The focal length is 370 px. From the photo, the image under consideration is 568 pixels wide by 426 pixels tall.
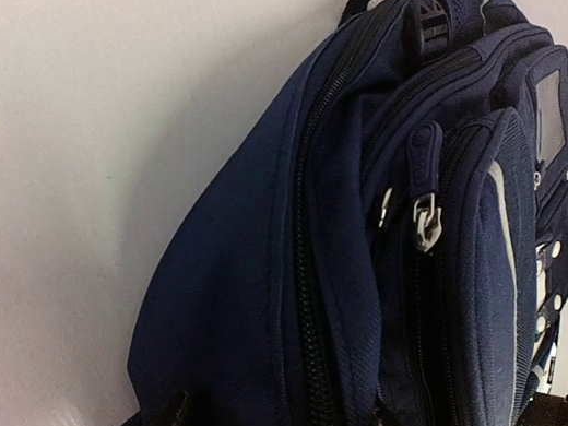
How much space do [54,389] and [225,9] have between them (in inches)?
5.80

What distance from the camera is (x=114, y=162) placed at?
0.345 feet

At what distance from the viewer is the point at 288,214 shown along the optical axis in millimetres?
92

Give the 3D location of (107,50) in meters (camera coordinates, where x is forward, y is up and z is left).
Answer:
(0.102, 0.052, 0.056)

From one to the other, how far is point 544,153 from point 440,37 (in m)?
0.156

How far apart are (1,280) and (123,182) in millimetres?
48

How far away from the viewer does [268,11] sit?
0.143 metres

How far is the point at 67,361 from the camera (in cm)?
9.4

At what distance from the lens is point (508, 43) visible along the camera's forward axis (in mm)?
188

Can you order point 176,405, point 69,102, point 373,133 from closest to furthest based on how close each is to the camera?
point 176,405 < point 69,102 < point 373,133

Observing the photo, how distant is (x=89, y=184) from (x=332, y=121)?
3.00 inches

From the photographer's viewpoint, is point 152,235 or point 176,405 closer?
point 176,405

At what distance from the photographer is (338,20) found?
0.171 m

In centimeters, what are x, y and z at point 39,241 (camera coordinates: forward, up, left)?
(9.1, -0.8, 7.0)

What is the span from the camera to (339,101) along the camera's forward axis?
0.116 m

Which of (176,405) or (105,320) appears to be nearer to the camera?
(176,405)

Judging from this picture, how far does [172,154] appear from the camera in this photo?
0.387ft

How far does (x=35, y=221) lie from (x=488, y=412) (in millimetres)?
157

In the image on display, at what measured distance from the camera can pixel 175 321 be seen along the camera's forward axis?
9.5 centimetres

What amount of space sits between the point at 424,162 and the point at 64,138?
0.372 ft

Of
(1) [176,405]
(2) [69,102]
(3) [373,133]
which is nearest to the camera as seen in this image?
(1) [176,405]

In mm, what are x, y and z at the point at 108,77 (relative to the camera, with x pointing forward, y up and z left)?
(103, 43, 55)

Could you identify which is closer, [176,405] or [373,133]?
[176,405]
